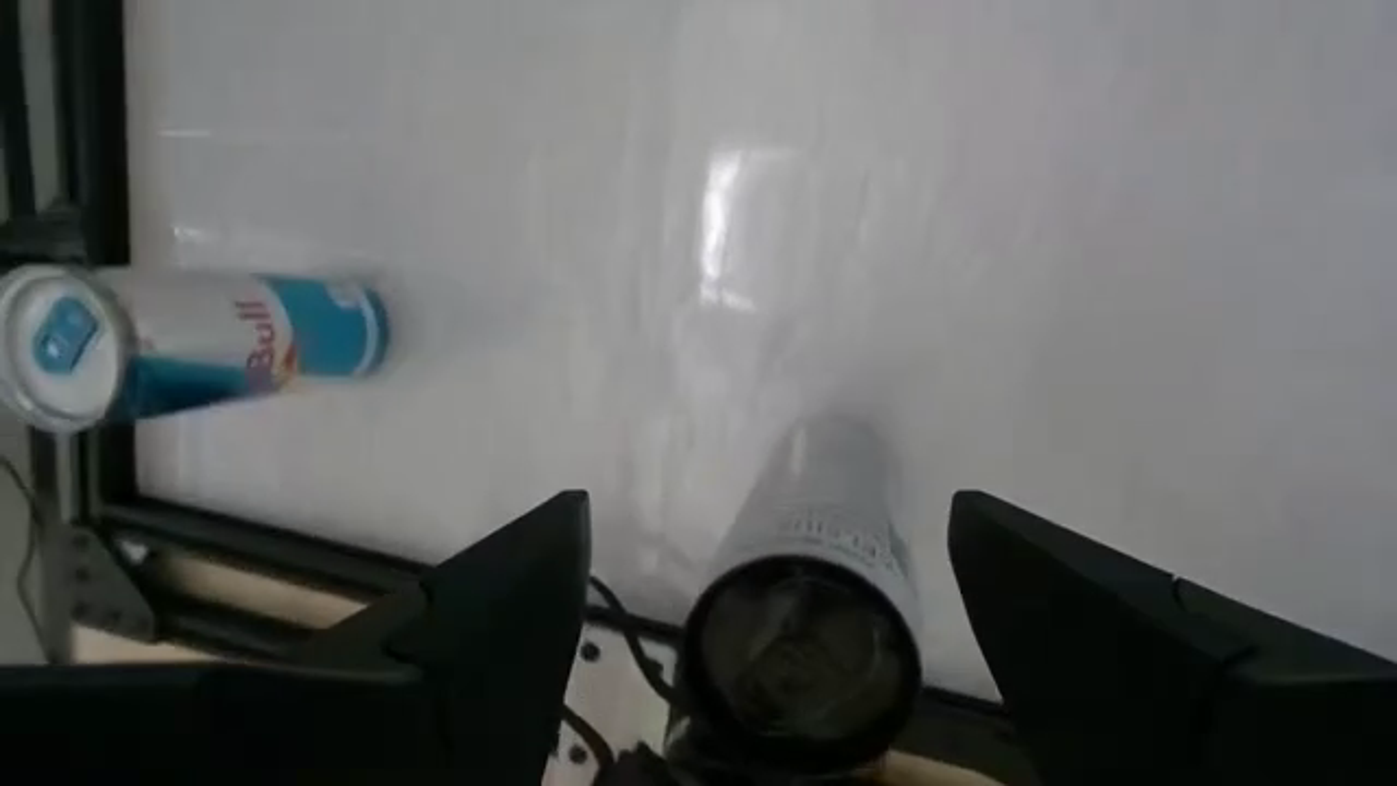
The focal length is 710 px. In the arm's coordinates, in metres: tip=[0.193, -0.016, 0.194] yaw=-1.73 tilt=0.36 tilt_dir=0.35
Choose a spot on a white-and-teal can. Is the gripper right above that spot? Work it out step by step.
White-and-teal can: pixel (134, 346)
Where the gripper would land: (815, 423)
Error right in the image ~ -0.239 m
Error up in the image ~ 0.035 m
Image right, in the arm's axes = (cos(yaw), sin(yaw)) = (cos(-1.73), sin(-1.73)) = (-0.159, -0.987)
Image up, in the arm's axes = (-sin(yaw), cos(yaw)) = (0.987, -0.159)
Move = error right * image right + error up * image up = -0.239 * (-0.159, -0.987) + 0.035 * (0.987, -0.159) = (0.073, 0.230) m
Target = tip + move = (0.193, -0.016) + (0.073, 0.230) = (0.266, 0.214) m
Distance to move = sqrt(0.073**2 + 0.230**2) = 0.241 m
Lined up (within 0.02 m)? 0.241 >= 0.02, so no
